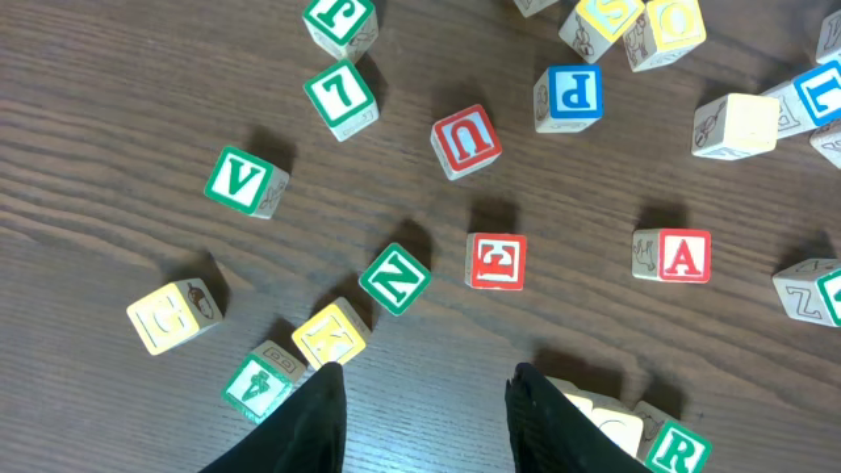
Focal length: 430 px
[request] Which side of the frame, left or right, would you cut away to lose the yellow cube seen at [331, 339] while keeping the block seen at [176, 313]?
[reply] Right.
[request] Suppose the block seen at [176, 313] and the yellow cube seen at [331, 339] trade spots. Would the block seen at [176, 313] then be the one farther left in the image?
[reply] No.
